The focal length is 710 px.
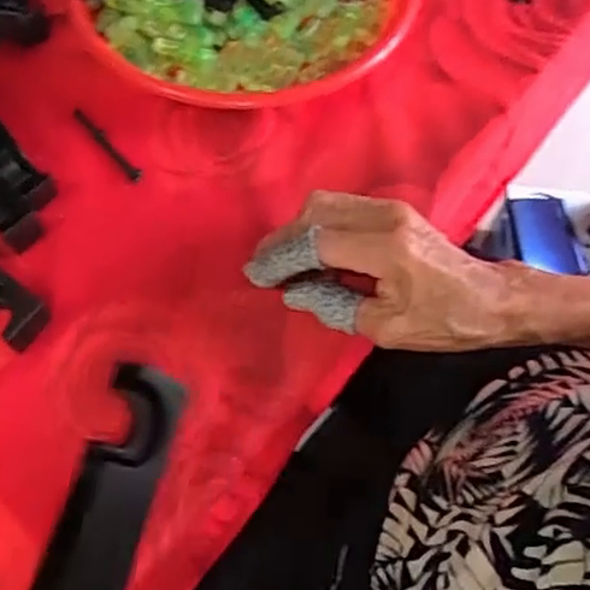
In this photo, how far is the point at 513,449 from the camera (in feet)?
1.329

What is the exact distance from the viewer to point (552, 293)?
1.355 ft

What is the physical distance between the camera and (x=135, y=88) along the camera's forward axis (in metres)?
0.454

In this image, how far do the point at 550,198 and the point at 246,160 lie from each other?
59.4 cm

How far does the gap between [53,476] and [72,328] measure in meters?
0.083

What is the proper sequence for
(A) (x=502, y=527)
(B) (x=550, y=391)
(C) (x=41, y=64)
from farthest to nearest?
(C) (x=41, y=64), (B) (x=550, y=391), (A) (x=502, y=527)

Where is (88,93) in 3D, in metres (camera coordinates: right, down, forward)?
(-0.145, -0.142, 0.475)

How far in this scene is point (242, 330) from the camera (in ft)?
1.382

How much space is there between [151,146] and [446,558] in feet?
0.959

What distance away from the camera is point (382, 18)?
50.7 centimetres

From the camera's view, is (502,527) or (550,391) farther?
(550,391)

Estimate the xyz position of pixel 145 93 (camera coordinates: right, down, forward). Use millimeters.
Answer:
(-99, -134, 452)

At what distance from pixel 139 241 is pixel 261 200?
84 mm

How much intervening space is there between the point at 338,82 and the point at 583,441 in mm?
252

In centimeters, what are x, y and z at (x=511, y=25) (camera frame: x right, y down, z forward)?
(15.7, -19.8, 52.5)

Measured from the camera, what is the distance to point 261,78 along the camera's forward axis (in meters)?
0.481

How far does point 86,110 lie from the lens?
477 millimetres

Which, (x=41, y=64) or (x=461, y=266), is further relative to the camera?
(x=41, y=64)

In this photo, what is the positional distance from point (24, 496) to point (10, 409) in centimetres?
4.7

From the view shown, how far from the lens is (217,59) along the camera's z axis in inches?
18.78

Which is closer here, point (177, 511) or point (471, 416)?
point (177, 511)

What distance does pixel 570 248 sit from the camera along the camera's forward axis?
93.3 cm

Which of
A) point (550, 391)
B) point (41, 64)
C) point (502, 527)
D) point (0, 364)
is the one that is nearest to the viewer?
point (502, 527)
